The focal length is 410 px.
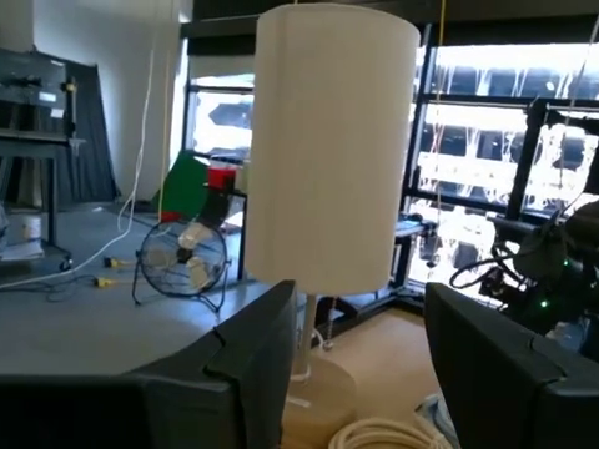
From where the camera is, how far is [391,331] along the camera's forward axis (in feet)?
2.342

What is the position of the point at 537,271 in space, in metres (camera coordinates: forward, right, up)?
(0.492, 0.301, -0.059)

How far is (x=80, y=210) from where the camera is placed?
4.713m

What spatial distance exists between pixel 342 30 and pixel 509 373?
31.6 cm

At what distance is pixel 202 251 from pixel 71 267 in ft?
3.842

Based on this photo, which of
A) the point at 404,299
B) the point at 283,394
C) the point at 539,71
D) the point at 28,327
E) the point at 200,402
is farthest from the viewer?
the point at 539,71

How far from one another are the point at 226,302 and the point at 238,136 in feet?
7.211

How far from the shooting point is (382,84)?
13.65 inches

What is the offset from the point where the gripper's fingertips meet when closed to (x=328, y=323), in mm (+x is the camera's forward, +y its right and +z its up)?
(571, 34, -147)

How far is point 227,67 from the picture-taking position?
456.7 cm

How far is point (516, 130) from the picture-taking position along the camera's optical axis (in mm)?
3139

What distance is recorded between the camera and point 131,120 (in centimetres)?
462.9

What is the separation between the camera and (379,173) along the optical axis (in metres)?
0.367

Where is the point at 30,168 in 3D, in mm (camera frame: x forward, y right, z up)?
(3370, -2171, 449)

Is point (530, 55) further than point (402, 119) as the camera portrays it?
Yes

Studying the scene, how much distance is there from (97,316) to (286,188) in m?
2.516

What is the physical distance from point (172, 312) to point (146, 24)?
3.416 metres

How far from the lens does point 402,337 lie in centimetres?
69.0

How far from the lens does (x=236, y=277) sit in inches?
134.05

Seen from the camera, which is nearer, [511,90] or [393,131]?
[393,131]

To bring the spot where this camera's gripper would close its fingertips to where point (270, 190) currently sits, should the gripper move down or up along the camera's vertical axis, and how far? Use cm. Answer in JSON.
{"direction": "up", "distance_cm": 5.1}

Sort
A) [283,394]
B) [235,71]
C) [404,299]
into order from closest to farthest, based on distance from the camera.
[283,394] → [404,299] → [235,71]

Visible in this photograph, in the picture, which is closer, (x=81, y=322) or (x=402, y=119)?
(x=402, y=119)

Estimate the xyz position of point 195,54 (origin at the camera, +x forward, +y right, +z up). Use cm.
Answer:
(480.7, -121.5, 199.5)

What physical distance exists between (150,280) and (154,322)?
39.8cm

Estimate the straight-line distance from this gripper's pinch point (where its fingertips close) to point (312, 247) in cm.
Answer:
25.4

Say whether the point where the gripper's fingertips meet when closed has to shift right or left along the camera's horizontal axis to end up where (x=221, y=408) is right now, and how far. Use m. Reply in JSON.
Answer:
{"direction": "left", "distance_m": 0.027}
